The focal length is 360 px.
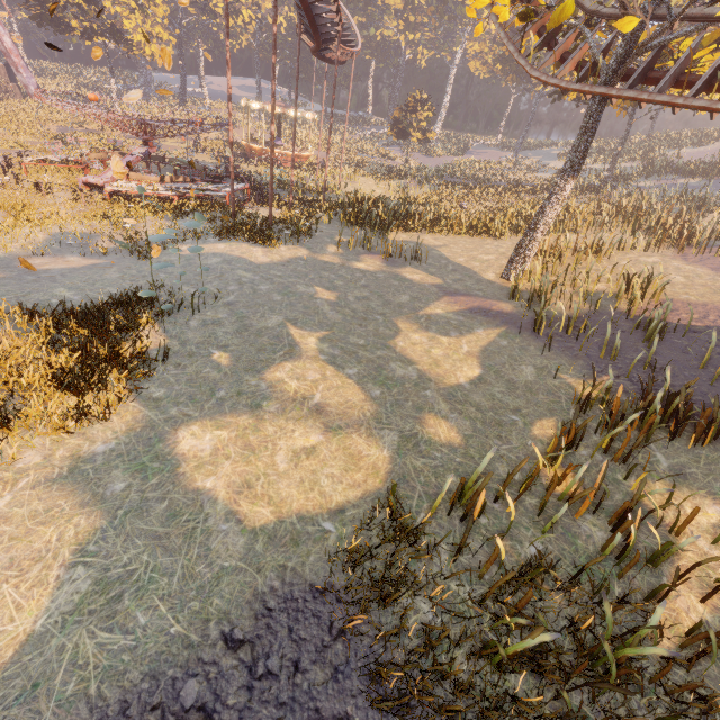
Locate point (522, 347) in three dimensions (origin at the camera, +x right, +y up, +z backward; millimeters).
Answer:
(4844, 385, -10727)

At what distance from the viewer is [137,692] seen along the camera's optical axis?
3.62 m

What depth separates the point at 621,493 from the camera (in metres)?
6.65

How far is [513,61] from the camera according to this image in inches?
1788

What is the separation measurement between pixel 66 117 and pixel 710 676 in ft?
203

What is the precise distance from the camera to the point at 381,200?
2331cm

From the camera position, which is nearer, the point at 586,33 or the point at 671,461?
the point at 671,461

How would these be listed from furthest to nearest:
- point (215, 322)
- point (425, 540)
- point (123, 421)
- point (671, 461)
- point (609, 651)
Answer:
point (215, 322) → point (671, 461) → point (123, 421) → point (425, 540) → point (609, 651)

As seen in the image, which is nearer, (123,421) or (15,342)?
(123,421)

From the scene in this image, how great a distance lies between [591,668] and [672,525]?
2.97 m

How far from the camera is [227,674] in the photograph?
3.85 metres

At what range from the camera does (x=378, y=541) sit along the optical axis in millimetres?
5316

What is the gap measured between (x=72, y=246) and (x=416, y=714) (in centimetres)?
1668

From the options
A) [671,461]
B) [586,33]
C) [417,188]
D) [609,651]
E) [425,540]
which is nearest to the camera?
[609,651]

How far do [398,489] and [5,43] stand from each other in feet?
211

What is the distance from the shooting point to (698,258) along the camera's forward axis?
1636 cm

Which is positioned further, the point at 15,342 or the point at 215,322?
the point at 215,322

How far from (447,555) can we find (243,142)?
44.5 m

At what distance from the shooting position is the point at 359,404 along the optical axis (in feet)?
25.4

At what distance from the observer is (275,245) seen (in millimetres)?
14828

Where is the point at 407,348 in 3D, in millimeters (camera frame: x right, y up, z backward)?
(1326, 328, -9984)

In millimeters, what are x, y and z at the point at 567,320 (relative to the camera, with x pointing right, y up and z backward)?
(6838, 1316, -11859)

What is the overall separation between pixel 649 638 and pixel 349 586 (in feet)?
13.2
